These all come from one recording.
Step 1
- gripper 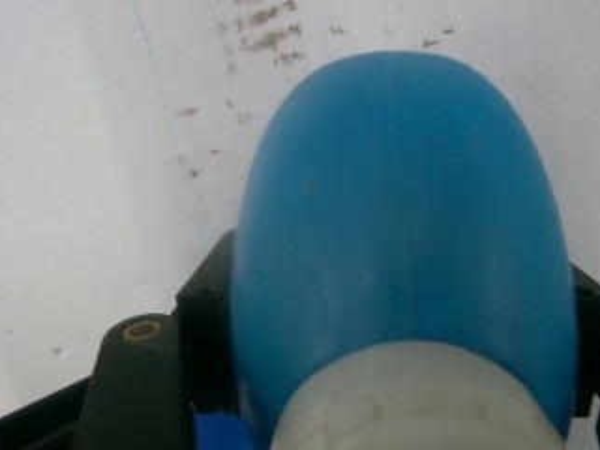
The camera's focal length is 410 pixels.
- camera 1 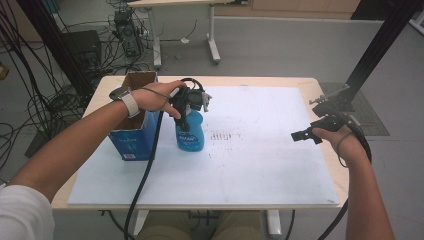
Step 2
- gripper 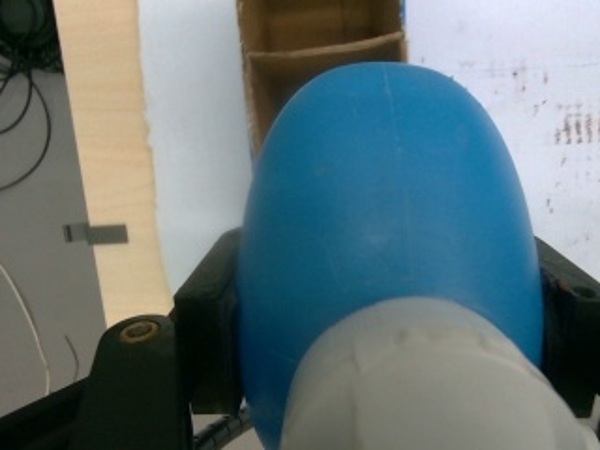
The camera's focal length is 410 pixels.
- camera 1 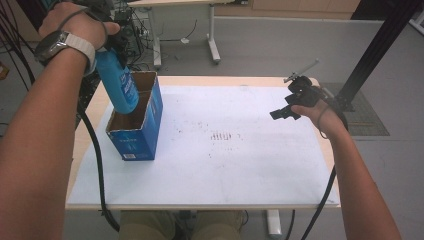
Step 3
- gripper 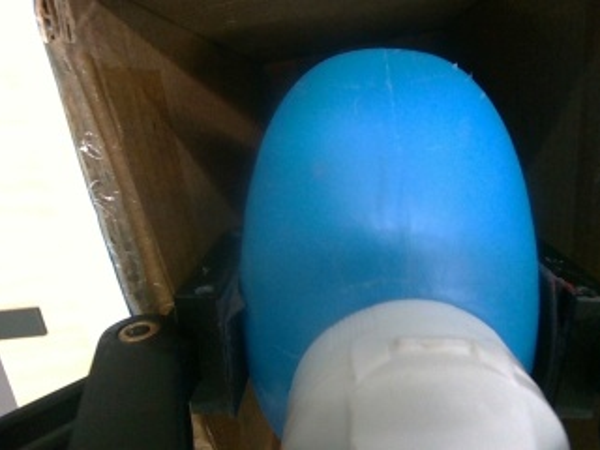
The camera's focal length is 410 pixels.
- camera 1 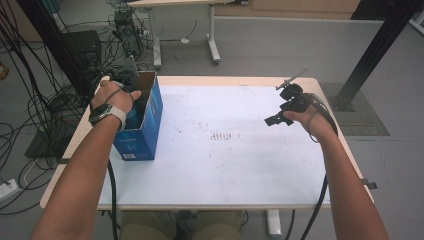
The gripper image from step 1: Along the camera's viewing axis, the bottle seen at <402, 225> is 6.9 cm out.
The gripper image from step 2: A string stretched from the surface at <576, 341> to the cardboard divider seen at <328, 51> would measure 21.9 cm.
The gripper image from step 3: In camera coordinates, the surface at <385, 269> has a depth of 6.7 cm.
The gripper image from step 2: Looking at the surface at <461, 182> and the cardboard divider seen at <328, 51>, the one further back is the cardboard divider seen at <328, 51>.
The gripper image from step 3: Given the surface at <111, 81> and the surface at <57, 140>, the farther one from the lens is the surface at <57, 140>.
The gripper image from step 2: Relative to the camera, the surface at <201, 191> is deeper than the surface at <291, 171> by 36.8 cm.
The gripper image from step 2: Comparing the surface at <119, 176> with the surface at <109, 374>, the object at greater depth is the surface at <119, 176>.
